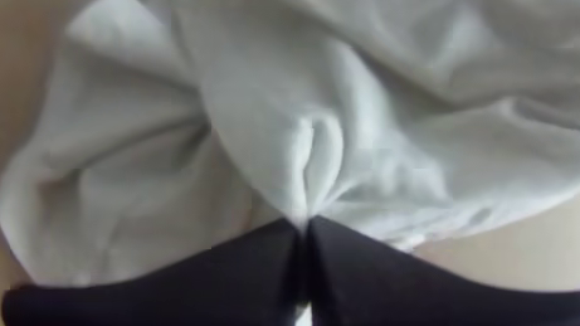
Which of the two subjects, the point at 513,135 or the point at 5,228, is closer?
the point at 5,228

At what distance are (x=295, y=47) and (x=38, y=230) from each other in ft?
0.456

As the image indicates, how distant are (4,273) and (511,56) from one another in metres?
0.275

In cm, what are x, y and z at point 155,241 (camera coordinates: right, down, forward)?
(-5.3, 3.1, 16.4)

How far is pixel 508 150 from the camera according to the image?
18.4 cm

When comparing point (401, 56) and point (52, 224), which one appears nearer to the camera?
point (52, 224)

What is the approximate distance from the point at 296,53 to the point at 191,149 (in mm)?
60

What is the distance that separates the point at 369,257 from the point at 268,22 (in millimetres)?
140

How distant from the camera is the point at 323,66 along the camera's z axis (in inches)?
7.09

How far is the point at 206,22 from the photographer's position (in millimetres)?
185

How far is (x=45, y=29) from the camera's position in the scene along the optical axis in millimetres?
192

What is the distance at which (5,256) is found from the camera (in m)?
0.165

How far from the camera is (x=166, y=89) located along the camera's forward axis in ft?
0.579

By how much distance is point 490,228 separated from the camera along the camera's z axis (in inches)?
7.73

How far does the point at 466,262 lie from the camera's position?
0.636 ft

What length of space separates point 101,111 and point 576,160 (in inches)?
8.90

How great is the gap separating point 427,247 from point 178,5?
0.162 meters

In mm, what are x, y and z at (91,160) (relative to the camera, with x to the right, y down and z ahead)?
(-84, 1, 170)

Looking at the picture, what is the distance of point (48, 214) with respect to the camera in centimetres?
16.6

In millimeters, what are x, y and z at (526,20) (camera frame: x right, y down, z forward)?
(133, -77, 208)
